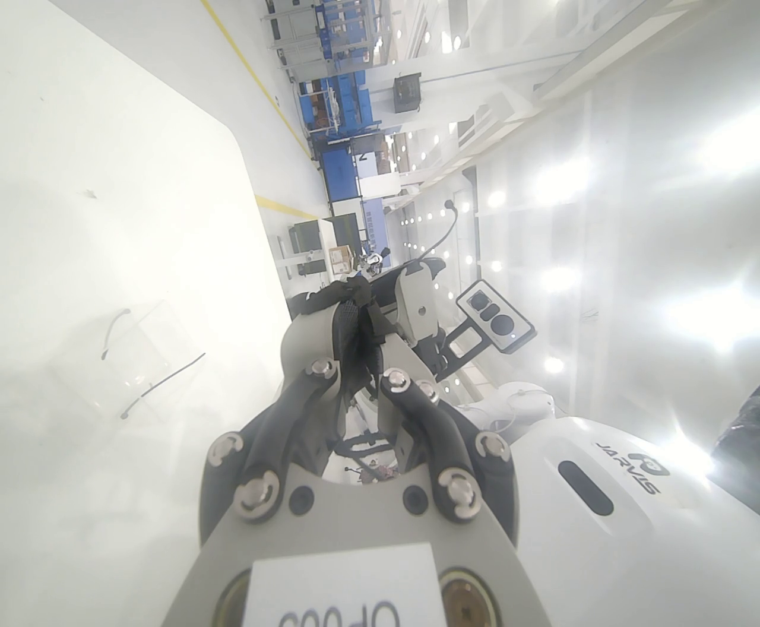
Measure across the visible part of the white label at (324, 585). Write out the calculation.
Real size ≈ 3.5 cm
Endpoints: (250, 585), (438, 585)
Size in the image = 438 − 250 = 188 px
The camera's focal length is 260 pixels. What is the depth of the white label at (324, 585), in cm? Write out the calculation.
Distance from the camera = focal length × real size ÷ size in the image = 260 × 3.5 ÷ 188 = 4.8 cm
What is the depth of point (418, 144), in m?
6.156
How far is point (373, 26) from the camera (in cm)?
398.7
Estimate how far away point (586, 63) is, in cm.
341.7
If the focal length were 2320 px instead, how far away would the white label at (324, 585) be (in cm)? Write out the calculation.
Distance from the camera = focal length × real size ÷ size in the image = 2320 × 3.5 ÷ 188 = 43.2 cm
